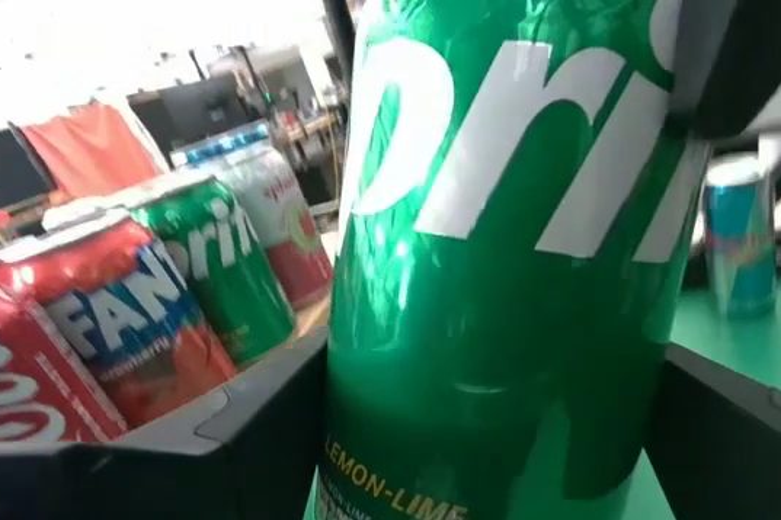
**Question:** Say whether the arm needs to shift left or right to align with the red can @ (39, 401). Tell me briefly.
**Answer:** left

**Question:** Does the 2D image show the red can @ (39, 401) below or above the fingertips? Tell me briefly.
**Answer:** The red can @ (39, 401) appears below the fingertips in the 2D image.

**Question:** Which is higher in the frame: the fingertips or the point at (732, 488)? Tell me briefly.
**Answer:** The fingertips are higher in the frame.

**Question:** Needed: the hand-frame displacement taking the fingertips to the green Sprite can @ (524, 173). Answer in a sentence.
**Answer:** The green Sprite can @ (524, 173) is 0.2cm to the right, 4.5cm up and 3.3cm back.

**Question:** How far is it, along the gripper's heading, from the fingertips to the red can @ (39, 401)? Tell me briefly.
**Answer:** Looks like 4.6cm.

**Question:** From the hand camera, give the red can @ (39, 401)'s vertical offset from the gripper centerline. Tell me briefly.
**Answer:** Should be 4.9cm down.

